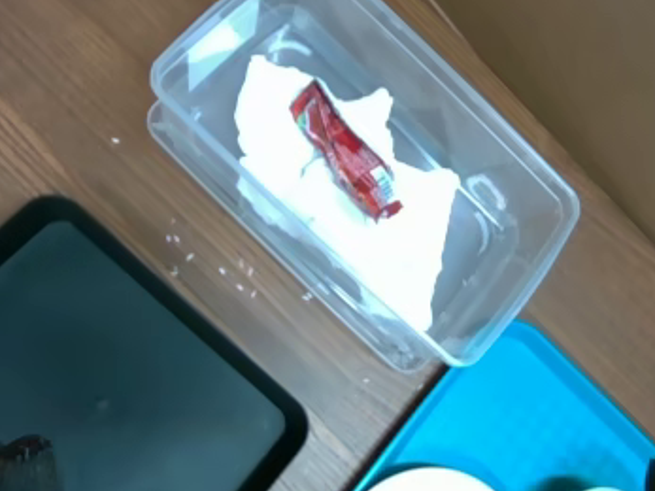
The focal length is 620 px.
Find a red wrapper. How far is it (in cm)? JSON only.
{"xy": [357, 165], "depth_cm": 53.0}
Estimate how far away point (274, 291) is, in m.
0.522
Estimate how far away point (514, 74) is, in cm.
63.0
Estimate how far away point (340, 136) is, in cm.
53.2
